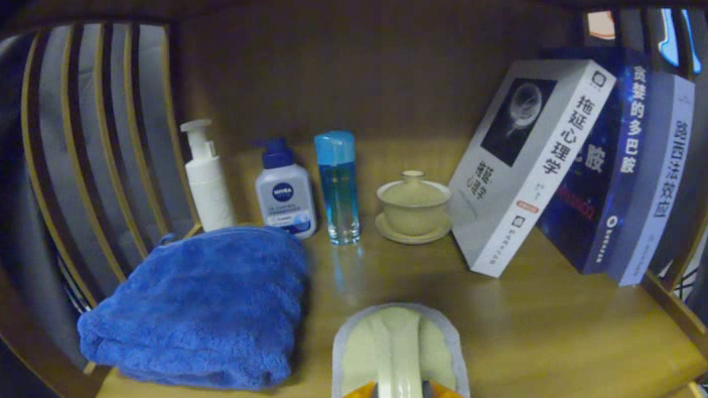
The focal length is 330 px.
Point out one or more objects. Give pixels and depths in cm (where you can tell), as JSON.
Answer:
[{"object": "folded blue towel", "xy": [201, 309], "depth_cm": 19.7}, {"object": "saucer", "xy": [413, 240], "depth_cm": 34.1}, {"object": "wooden table", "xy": [559, 340], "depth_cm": 19.6}, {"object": "tall clear blue bottle", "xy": [338, 186]}, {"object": "white book", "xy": [529, 163], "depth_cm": 25.0}, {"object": "white pump bottle", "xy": [206, 178], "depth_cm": 36.8}]

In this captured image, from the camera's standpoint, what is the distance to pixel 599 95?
20.7 centimetres

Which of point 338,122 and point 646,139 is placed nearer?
point 646,139

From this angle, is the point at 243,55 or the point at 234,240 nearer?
the point at 234,240

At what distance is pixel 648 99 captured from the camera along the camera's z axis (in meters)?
0.186

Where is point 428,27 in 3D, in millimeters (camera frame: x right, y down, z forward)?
(78, -249, 349)

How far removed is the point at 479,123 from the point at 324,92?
0.651 feet

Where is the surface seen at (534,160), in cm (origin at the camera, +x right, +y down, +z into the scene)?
(14.5, -4.3, 24.3)

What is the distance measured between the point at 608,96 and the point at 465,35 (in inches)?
7.93

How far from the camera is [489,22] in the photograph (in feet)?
1.105

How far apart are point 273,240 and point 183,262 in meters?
0.086

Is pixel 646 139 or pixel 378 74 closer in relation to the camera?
pixel 646 139

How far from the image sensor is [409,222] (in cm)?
33.4

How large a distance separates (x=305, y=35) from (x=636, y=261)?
0.466 meters

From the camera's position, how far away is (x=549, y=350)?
188 millimetres

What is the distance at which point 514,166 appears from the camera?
0.273 meters

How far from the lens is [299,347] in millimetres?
229

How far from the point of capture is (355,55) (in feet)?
1.217
